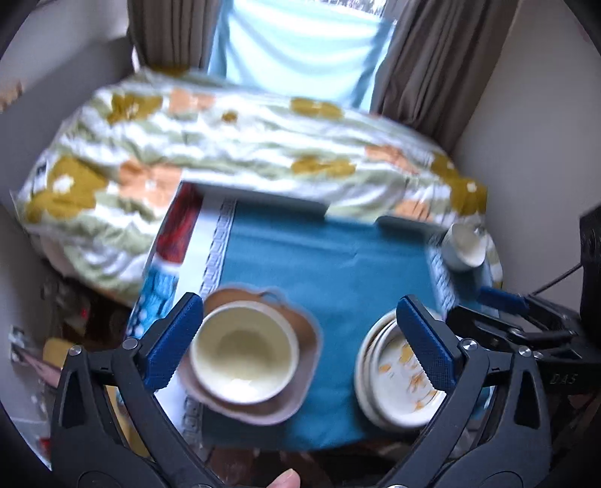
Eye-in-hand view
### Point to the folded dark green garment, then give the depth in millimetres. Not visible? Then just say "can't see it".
can't see it

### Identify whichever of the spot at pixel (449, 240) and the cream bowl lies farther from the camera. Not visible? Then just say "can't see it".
the spot at pixel (449, 240)

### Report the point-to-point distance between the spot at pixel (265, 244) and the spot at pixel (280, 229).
roughly 40 millimeters

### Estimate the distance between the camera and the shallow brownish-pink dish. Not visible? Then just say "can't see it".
roughly 207 millimeters

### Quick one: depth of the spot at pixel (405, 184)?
roughly 826 millimeters

